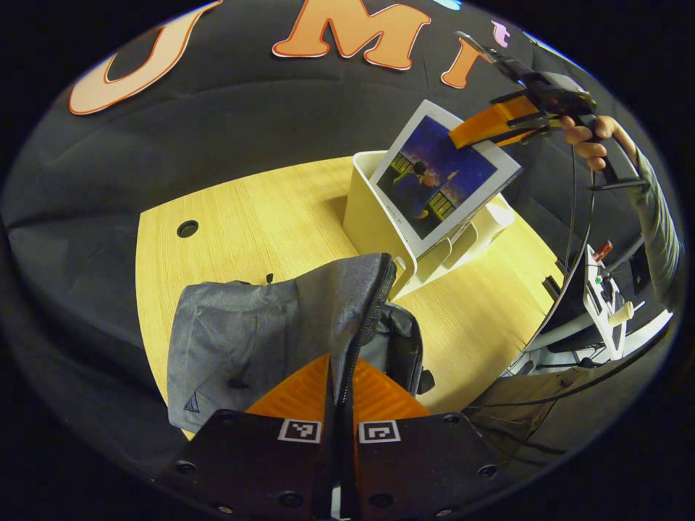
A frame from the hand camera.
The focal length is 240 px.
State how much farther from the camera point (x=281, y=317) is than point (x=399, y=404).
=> 25.1cm
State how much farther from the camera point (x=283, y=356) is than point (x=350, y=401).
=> 21.5cm
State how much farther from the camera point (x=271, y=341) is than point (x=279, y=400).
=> 23.2cm
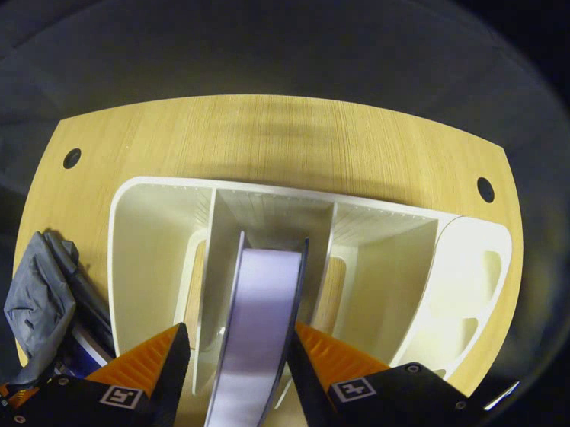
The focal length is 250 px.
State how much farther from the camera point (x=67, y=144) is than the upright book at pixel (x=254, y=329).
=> 23.4cm
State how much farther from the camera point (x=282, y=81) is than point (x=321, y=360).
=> 23.4cm
